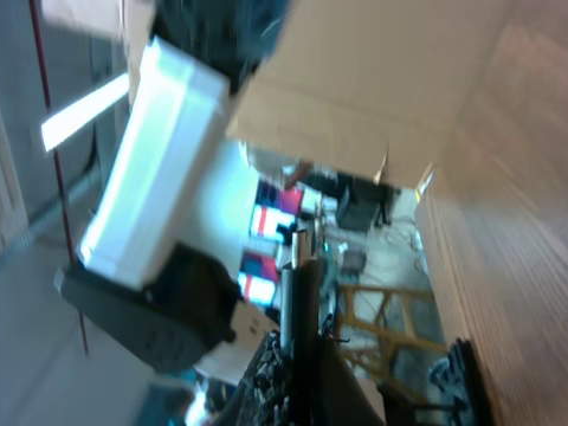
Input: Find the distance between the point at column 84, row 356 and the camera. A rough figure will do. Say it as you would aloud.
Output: four hundred nineteen centimetres
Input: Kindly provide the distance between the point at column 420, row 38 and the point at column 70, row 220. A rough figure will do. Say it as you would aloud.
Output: three hundred forty-two centimetres
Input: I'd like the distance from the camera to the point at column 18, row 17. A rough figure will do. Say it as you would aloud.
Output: two hundred forty-nine centimetres
